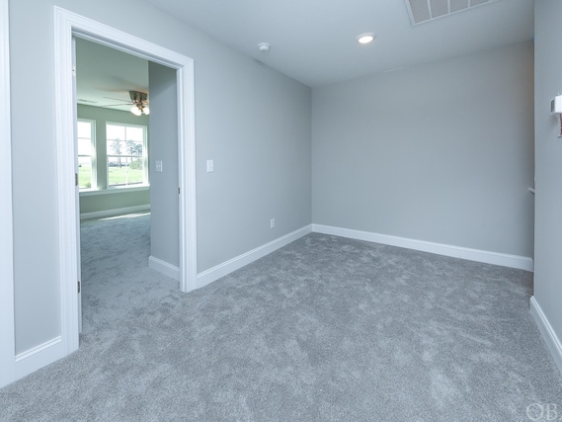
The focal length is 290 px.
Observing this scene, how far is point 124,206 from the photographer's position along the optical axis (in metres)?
7.19

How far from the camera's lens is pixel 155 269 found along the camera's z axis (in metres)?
3.25

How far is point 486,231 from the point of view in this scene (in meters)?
3.43

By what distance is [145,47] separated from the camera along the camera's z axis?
7.12 feet

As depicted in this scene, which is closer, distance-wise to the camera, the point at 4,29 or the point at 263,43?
the point at 4,29

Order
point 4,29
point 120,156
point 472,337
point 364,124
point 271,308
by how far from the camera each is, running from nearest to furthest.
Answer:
point 4,29 → point 472,337 → point 271,308 → point 364,124 → point 120,156

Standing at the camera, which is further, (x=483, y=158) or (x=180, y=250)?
(x=483, y=158)

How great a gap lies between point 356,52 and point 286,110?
1.18 meters

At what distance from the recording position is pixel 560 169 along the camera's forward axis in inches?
66.5

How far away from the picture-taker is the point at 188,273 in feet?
8.89

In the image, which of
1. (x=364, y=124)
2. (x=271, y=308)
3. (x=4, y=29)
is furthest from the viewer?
(x=364, y=124)

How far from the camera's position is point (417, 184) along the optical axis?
12.7ft

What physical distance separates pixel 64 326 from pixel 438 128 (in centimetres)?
420

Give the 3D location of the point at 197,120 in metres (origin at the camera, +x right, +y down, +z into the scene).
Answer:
(-0.78, -0.84, 2.66)

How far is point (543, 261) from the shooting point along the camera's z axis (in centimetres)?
199

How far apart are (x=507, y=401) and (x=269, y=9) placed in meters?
2.96

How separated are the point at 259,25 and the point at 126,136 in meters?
5.98

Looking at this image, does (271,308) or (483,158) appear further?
(483,158)

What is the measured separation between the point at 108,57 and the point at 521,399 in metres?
4.99

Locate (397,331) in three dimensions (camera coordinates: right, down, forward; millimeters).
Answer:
(830, 858, 2059)

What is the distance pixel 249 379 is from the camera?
5.24 ft

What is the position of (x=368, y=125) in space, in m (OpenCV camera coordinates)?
(1.27, -1.24, 4.18)

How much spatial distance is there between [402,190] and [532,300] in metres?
2.04
